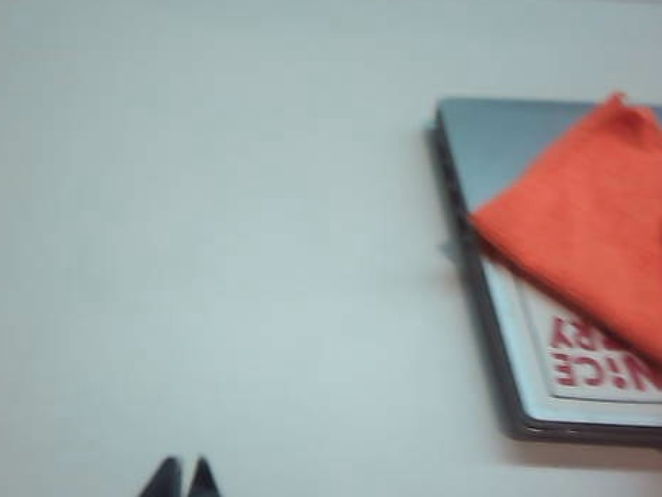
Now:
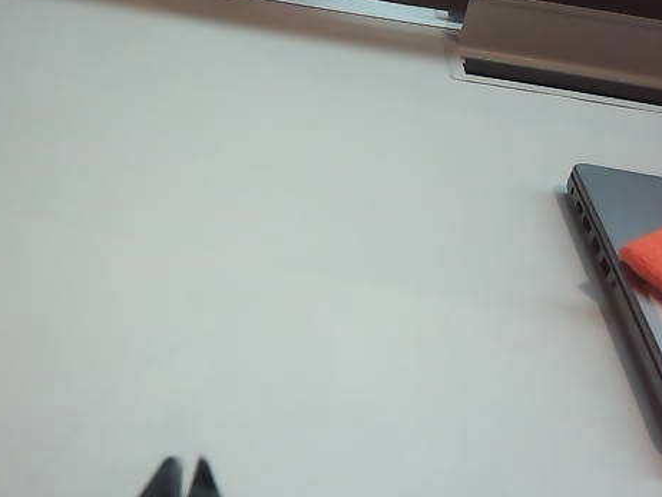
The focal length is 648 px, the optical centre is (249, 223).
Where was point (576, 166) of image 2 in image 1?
[441, 103]
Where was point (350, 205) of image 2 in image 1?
[216, 188]
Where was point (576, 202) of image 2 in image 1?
[441, 145]
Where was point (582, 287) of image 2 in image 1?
[442, 247]
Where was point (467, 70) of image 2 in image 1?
out of view
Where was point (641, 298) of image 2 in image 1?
[490, 266]
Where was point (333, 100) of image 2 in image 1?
[198, 44]
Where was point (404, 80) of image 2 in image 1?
out of view
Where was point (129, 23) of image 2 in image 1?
out of view
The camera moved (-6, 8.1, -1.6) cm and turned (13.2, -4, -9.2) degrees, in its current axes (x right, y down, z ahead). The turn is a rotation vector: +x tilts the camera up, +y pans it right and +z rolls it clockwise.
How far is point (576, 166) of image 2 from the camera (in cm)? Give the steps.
Match in image 1: (441, 103)
Lens distortion: small
With the camera's turn undone = (441, 103) rotated by (-13.2, 4, 9.2) degrees = (494, 288)
Shift in y = 288 - 166 = 122 px
Pixels from centre = 288 - 223 = 65 px
Depth = (focal length * move down - pixels from centre * move ahead) / shift = (648 * 8.1 - 65 * (-1.6)) / 122 = (5248.8 - (-104)) / 122 = 5352.8 / 122 = 43.9 cm
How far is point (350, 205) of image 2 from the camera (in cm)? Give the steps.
Match in image 1: (216, 188)
Lens distortion: small
With the camera's turn undone = (216, 188) rotated by (-13.2, 4, 9.2) degrees = (255, 337)
Shift in y = 337 - 205 = 132 px
Pixels from centre = 337 - 223 = 114 px
Depth = (focal length * move down - pixels from centre * move ahead) / shift = (648 * 8.1 - 114 * (-1.6)) / 132 = (5248.8 - (-182.4)) / 132 = 5431.2 / 132 = 41.1 cm
